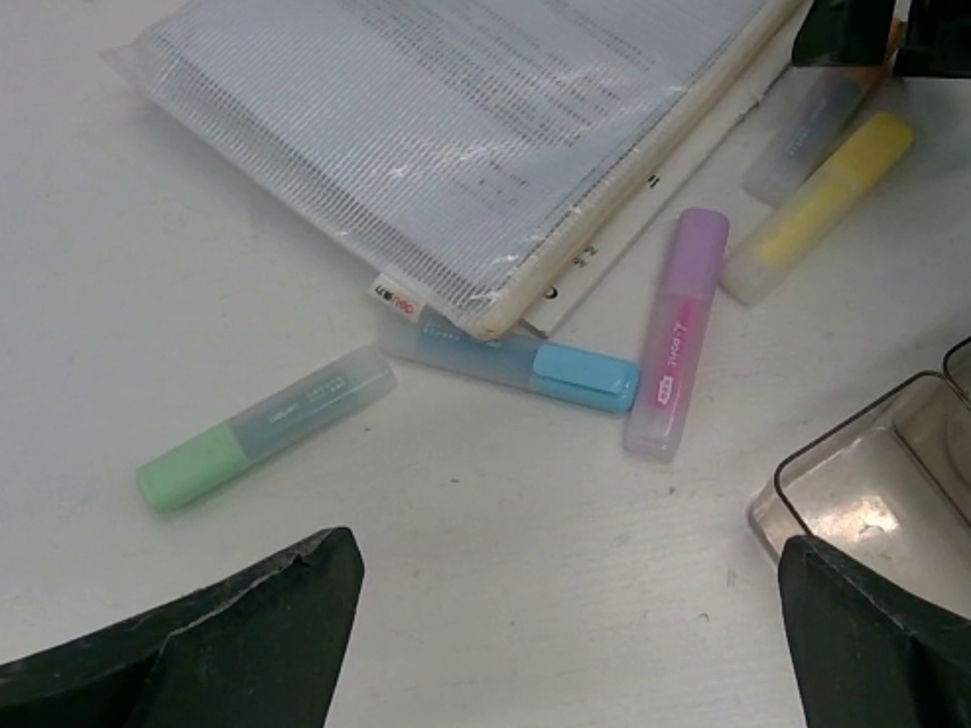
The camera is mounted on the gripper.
1. To approach the yellow highlighter seen at (x=763, y=260) from its side facing toward the gripper, should you come in from the left or right, in the camera's view?
[A] right [B] left
[B]
2. Suppose a calibration error shifted a marker from the yellow highlighter seen at (x=763, y=260) to the green highlighter seen at (x=357, y=378). In which direction is the shift, right or left?
[A] left [B] right
[A]
3. If the items were numbered upward starting from the bottom of the picture, which of the green highlighter seen at (x=357, y=378) or the yellow highlighter seen at (x=763, y=260) gets the smaller number?
[A] the yellow highlighter [B] the green highlighter
[B]
4. If columns are counted from the image's right edge, is the green highlighter seen at (x=357, y=378)'s column number minus the pink highlighter seen at (x=684, y=300)'s negative or positive?
[A] positive [B] negative
[A]
5. Reading the picture upward from its lower edge, which comes last, the green highlighter seen at (x=357, y=378) or the yellow highlighter seen at (x=763, y=260)?
[A] the green highlighter [B] the yellow highlighter
[B]
